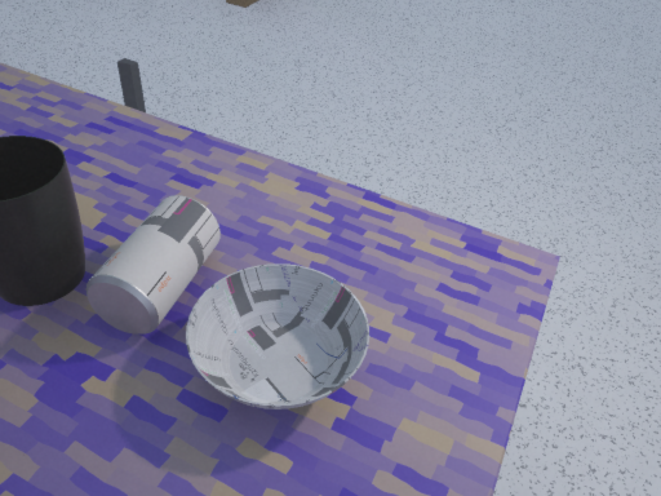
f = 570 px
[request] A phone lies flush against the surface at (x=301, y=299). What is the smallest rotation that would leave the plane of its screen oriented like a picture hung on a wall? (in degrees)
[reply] 38 degrees
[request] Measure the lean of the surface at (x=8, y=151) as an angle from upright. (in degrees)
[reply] 0 degrees
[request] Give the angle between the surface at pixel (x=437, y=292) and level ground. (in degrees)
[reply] 0 degrees
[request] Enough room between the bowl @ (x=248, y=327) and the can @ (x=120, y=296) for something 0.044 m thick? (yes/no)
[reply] no
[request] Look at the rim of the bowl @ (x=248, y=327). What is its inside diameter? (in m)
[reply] 0.139 m
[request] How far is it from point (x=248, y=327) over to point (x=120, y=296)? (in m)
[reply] 0.109 m
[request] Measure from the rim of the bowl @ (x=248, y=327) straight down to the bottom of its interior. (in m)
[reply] 0.042 m
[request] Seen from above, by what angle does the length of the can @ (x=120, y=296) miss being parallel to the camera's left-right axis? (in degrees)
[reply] 72 degrees
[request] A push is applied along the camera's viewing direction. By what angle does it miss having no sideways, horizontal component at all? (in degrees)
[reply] 48 degrees
